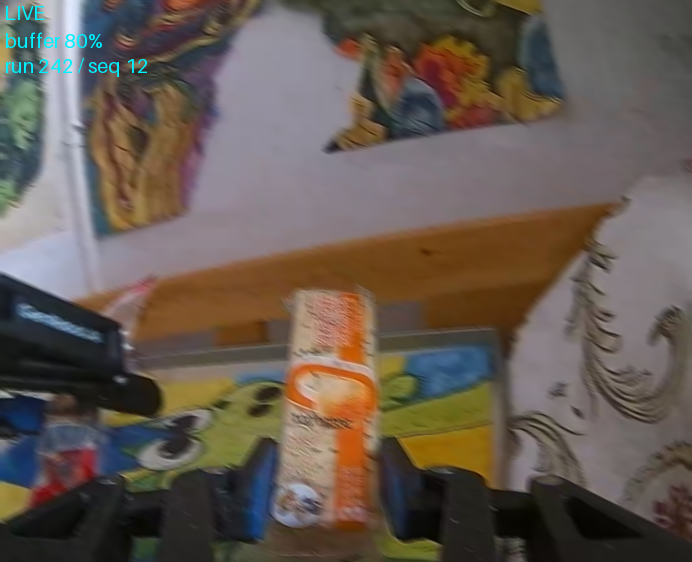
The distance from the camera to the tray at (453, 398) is 32.9 centimetres.
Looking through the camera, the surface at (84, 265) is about 53.8 centimetres away.
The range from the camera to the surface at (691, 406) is 15.4 centimetres.
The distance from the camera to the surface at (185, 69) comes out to 48.2 centimetres.
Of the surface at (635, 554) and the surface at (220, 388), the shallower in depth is the surface at (635, 554).
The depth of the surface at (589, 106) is 41.0 centimetres.
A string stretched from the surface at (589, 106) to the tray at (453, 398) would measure 31.2 centimetres.
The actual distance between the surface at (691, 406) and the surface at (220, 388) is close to 36.8 centimetres.
